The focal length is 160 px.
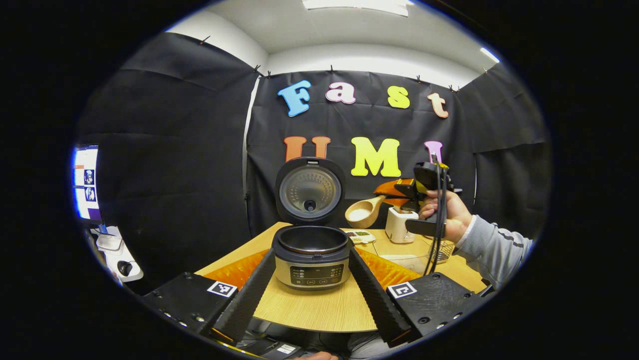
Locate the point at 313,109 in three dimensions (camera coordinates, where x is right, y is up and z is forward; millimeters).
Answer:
(-42, 608, 1071)

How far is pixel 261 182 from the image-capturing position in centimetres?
108.4

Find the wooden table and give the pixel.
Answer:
(319, 310)

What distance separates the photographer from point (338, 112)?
1058 mm

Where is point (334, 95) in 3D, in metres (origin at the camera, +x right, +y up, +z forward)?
(0.113, 0.741, 1.050)

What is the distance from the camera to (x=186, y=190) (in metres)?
0.662

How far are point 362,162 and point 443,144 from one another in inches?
27.35

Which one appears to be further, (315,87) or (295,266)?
(315,87)

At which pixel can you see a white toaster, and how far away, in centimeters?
(399, 228), 64.7 centimeters

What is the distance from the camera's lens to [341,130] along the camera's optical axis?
1.061 meters

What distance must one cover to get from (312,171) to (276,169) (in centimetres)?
66.2

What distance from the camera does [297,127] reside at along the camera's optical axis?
108.3cm

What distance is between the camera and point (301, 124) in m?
1.081

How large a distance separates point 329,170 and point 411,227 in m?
0.304

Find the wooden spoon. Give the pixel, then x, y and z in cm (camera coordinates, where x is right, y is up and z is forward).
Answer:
(364, 212), at (10.5, -8.3, 35.8)

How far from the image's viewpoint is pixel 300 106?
1075 millimetres

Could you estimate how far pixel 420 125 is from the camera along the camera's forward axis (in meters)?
0.962

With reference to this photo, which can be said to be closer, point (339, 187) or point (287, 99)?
point (339, 187)

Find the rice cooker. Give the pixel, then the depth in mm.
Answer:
(312,257), 320 mm

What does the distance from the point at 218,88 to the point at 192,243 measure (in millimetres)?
1149

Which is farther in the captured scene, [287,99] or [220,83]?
[287,99]
